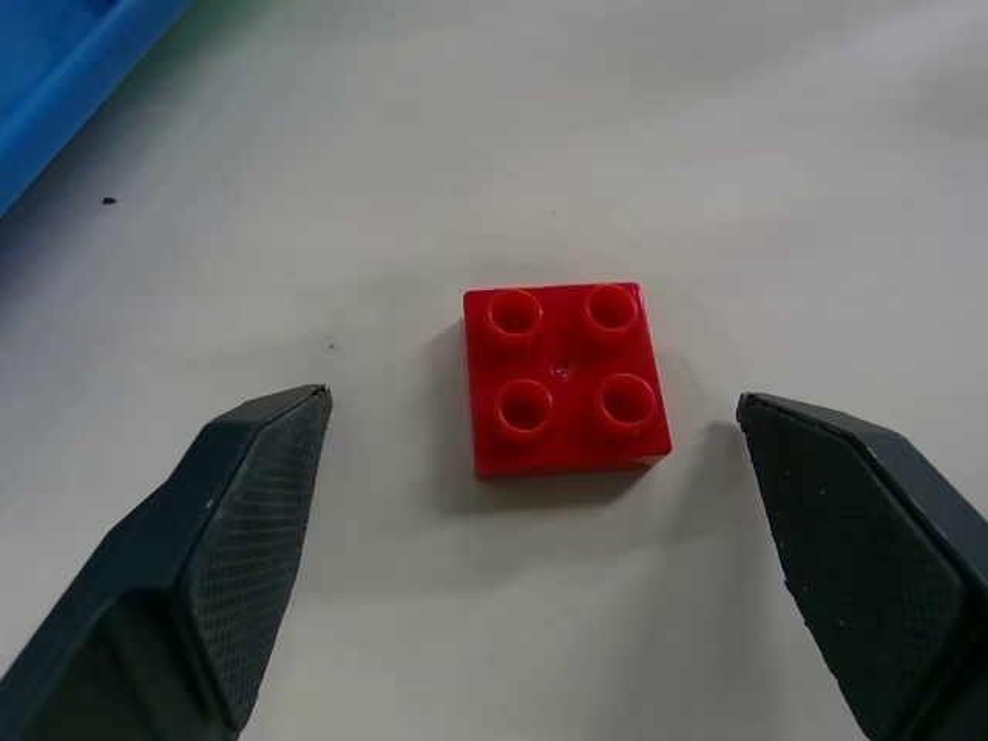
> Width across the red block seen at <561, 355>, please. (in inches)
1.3
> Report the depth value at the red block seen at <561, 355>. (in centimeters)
10.7
